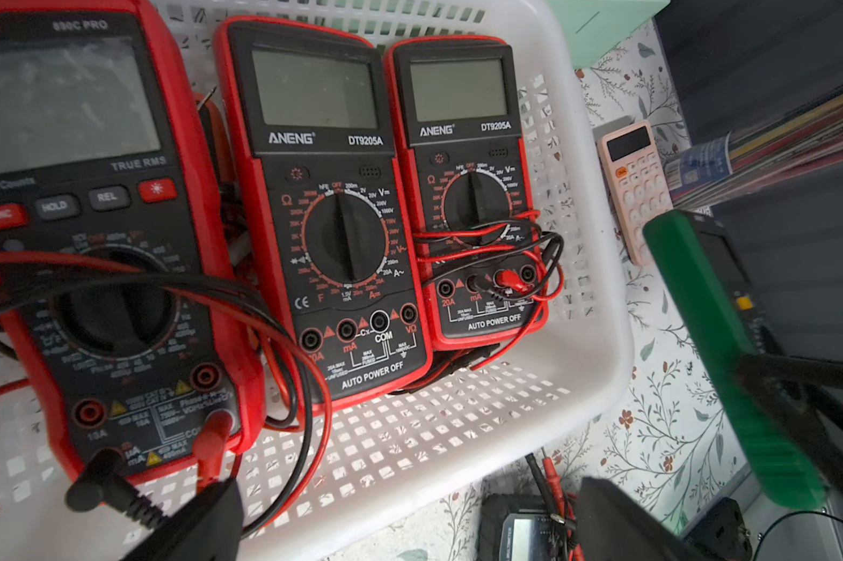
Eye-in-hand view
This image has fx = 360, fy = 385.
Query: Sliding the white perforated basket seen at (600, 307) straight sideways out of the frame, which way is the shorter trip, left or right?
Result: Right.
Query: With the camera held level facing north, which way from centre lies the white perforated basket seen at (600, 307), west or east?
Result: East.
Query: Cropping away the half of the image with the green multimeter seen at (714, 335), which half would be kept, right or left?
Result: Left.
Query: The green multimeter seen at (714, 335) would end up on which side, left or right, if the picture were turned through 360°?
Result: Right.
